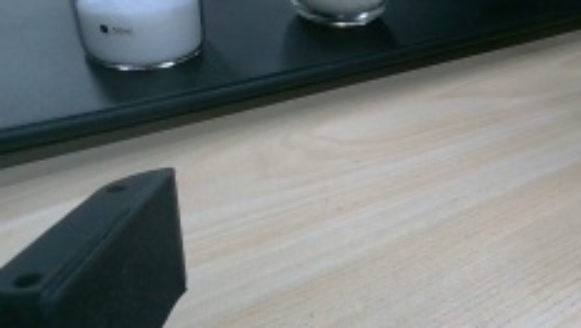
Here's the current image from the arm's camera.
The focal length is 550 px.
camera-to-spot at <136, 3> distance: 23.7 cm
the spot at <349, 91> z distance from camera: 25.9 cm
measured depth of the spot at <409, 8>: 31.9 cm
the spot at <73, 6> compared to the spot at <38, 1>, nearer: The spot at <73, 6>
closer one (the spot at <414, 116>, the spot at <301, 18>): The spot at <414, 116>
